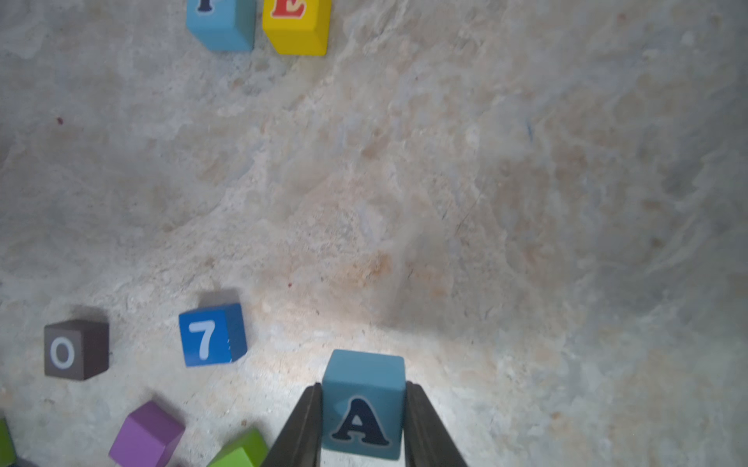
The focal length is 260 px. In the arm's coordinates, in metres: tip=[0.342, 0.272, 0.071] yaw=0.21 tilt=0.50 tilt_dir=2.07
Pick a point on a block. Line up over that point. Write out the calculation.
Block: at (364, 408)
Where the gripper would land: (365, 395)
Offset right in the picture ≈ 0.002 m
Offset up in the picture ≈ 0.003 m
Picture right, in the arm's axes = (cos(yaw), sin(yaw)) = (cos(0.21), sin(0.21)) = (0.978, 0.208)
Picture up, in the arm's axes = (-sin(yaw), cos(yaw)) = (-0.208, 0.978)
Move = offset right × picture right + offset up × picture up = 0.002 × (0.978, 0.208) + 0.003 × (-0.208, 0.978) = (0.001, 0.003) m
New position = tip + move = (0.342, 0.272) + (0.001, 0.003) = (0.343, 0.275) m
Length of the move = √(0.001² + 0.003²) = 0.003 m
Lined up already (within 0.02 m)? 0.003 < 0.02, so yes
